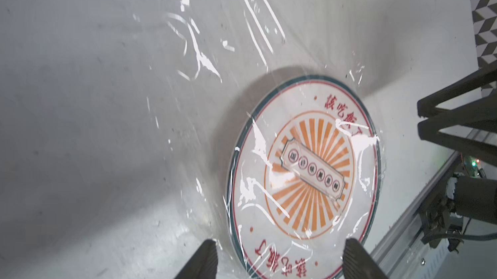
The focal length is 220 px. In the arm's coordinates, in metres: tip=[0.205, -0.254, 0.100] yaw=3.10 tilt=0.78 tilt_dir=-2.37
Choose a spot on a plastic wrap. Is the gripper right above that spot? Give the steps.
Plastic wrap: pixel (193, 49)
Spot straight below the gripper: (195, 190)
Gap right in the image: about -0.004 m
Gap up in the image: about 0.097 m
Image right, in the arm's axes = (cos(yaw), sin(yaw)) = (cos(3.10), sin(3.10)) = (-0.999, 0.042)
Image up, in the arm's axes = (-sin(yaw), cos(yaw)) = (-0.042, -0.999)
Move = gap right * image right + gap up * image up = -0.004 * (-0.999, 0.042) + 0.097 * (-0.042, -0.999) = (0.000, -0.097) m
New position = tip + move = (0.205, -0.254) + (0.000, -0.097) = (0.205, -0.351) m
Length of the move = sqrt(0.000^2 + (-0.097)^2) = 0.097 m
Lined up (within 0.02 m)? 0.097 >= 0.02, so no
